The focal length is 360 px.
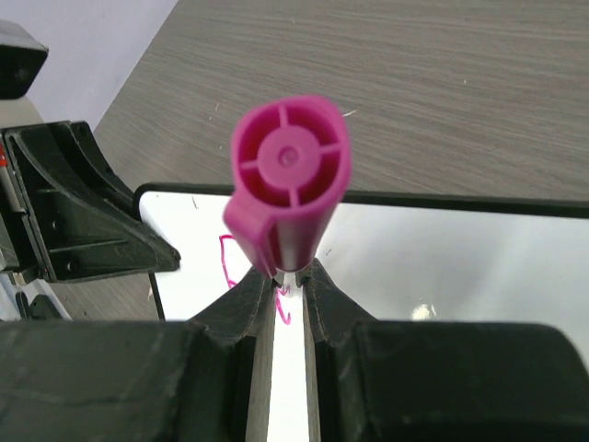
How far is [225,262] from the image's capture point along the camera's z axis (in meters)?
0.231

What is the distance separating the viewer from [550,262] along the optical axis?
13.4cm

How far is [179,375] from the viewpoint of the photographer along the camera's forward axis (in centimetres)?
3.6

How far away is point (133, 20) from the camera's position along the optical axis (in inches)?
24.32

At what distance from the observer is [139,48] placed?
2.100ft

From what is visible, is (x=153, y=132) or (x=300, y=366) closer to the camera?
(x=300, y=366)

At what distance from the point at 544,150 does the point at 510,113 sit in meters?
0.042

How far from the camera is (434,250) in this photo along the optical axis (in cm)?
15.7

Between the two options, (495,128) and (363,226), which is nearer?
(363,226)

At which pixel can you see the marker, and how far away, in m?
[290,175], 0.060 m

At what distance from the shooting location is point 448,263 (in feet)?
0.511

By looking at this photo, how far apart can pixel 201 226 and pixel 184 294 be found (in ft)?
0.206

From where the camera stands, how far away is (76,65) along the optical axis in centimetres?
58.5

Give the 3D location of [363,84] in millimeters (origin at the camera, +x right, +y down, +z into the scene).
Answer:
(70, -141, 370)

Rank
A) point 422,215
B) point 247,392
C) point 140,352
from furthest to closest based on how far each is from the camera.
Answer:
point 422,215 > point 247,392 > point 140,352

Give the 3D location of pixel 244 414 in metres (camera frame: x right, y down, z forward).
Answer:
(-0.010, 0.037, 0.068)

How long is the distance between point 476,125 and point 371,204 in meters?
0.196

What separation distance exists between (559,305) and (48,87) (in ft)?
2.304
